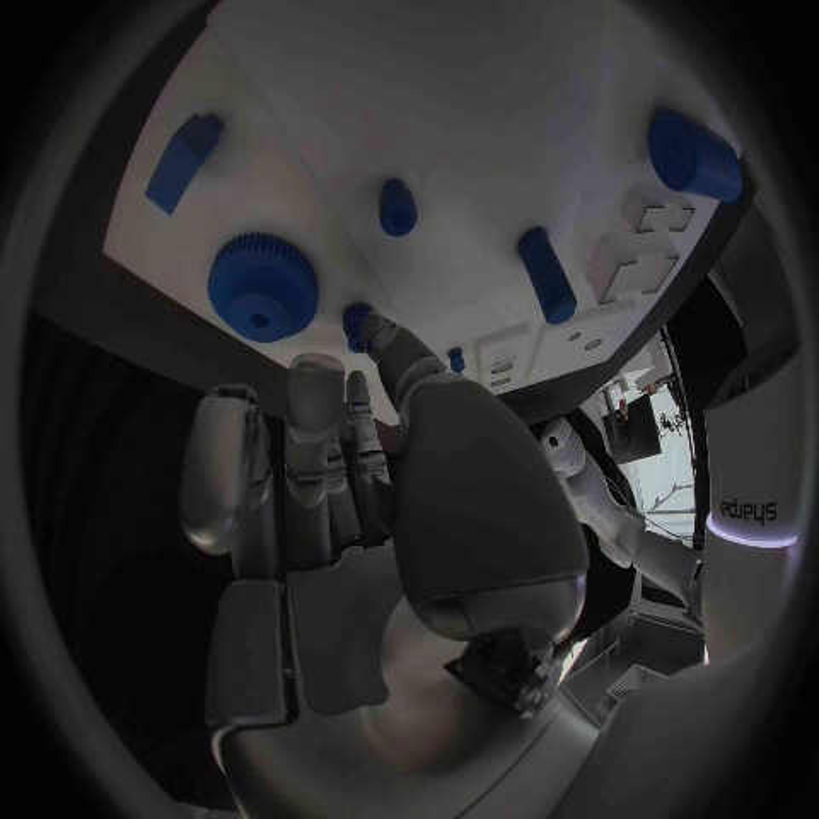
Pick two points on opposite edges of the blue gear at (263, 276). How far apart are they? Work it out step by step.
True size ~ 5.1 cm
Edges: (263, 232), (263, 342)
Size in the image = 342 - 232 = 110 px
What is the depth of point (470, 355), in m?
0.224
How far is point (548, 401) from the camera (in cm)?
45.5
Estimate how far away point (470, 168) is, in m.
0.065
